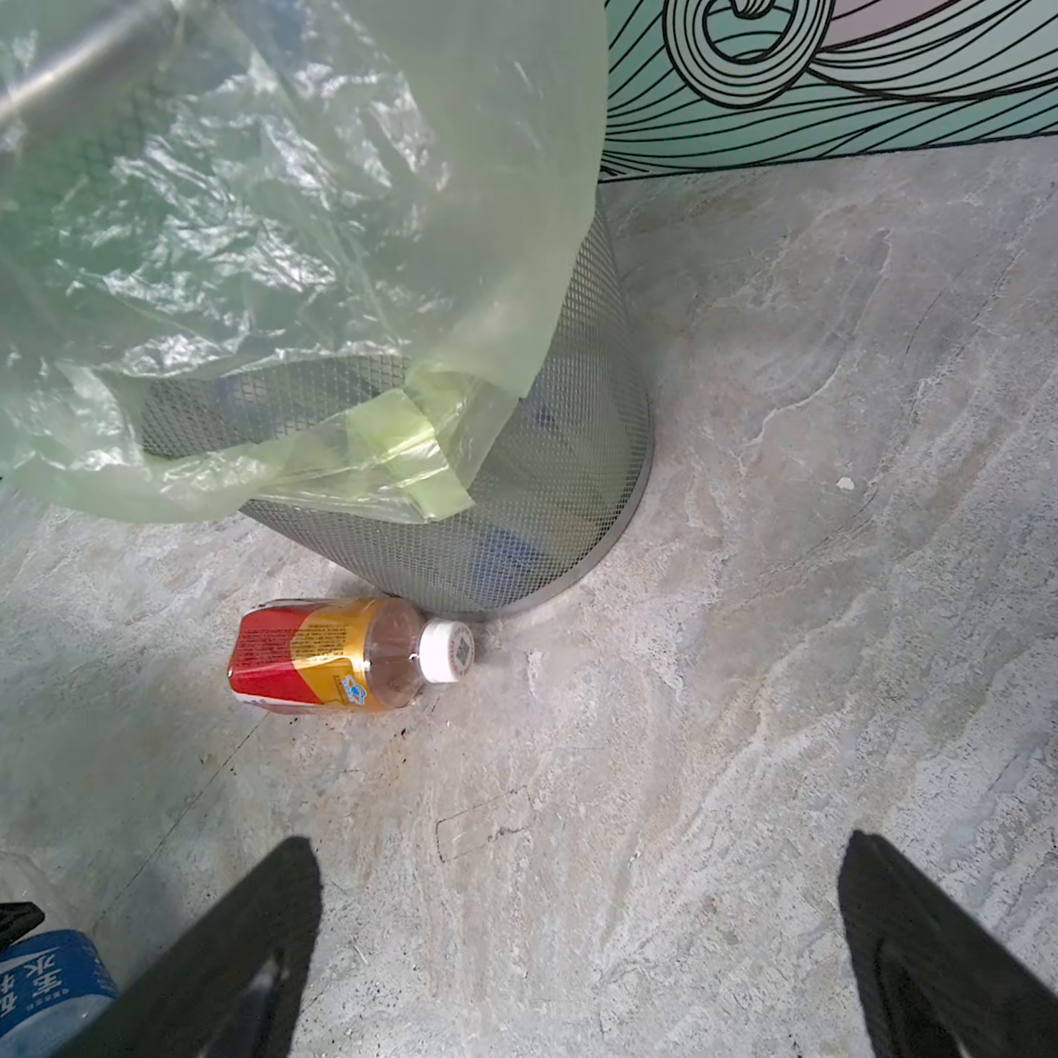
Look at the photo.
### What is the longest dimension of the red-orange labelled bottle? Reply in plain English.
Around 13.5 centimetres, longest side.

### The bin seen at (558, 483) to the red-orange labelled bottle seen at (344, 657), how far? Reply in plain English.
13.9 centimetres

